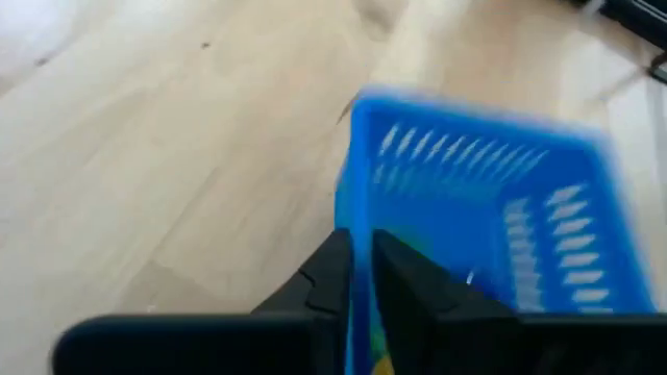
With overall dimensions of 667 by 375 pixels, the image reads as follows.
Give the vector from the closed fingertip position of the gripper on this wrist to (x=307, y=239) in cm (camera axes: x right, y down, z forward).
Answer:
(-2.2, 0.6, 5.2)

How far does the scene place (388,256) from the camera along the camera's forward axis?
0.09 m

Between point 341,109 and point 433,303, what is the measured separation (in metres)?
0.15

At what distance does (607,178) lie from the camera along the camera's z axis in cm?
13.8

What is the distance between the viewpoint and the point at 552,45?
0.30 meters

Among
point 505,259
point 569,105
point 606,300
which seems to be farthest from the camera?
point 569,105

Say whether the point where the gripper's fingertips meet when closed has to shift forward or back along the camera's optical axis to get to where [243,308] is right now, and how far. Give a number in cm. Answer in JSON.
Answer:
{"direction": "forward", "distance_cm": 3.1}

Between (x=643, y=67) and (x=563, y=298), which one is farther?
(x=643, y=67)

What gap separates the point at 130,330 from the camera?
0.03m

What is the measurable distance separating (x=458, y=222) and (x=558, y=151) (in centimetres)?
5.6

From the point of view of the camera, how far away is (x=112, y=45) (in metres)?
0.18

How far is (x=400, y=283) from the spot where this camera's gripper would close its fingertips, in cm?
3.3

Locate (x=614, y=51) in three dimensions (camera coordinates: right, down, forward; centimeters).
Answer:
(27.6, -13.2, 32.8)

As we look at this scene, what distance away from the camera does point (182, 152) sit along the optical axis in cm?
16.2

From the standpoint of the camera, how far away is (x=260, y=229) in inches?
6.17

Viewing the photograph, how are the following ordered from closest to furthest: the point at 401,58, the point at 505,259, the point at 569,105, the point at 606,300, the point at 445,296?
the point at 445,296, the point at 606,300, the point at 505,259, the point at 401,58, the point at 569,105

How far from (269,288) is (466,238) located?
103 millimetres

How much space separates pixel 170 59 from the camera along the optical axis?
18.2cm

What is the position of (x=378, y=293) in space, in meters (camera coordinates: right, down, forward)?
(0.013, 0.031, 0.098)

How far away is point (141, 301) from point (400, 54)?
21.3 cm

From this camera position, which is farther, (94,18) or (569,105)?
(569,105)

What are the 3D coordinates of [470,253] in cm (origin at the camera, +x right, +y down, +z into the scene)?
(7.1, 3.5, 17.4)

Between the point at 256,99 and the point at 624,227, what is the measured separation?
0.584 ft

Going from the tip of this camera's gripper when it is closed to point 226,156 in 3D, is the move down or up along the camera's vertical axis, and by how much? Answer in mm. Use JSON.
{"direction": "up", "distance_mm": 33}

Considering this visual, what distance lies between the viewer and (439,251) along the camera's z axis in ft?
0.55

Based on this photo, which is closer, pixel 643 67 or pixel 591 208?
pixel 591 208

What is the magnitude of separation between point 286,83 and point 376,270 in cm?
13.7
